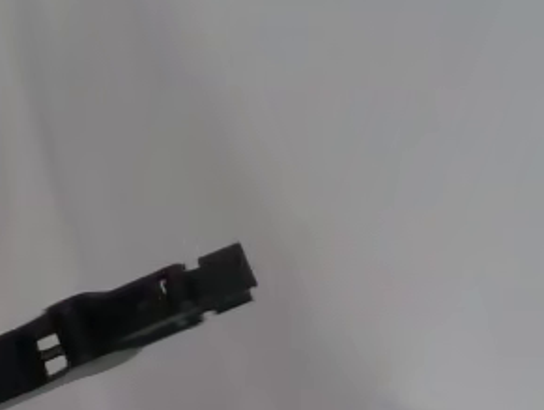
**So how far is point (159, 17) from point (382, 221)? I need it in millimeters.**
317mm

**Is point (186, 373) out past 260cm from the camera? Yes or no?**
No

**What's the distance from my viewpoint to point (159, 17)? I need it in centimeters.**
101.3cm

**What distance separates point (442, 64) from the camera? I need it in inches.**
29.2in

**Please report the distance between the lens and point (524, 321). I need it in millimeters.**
737mm

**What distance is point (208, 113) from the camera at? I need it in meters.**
0.982m

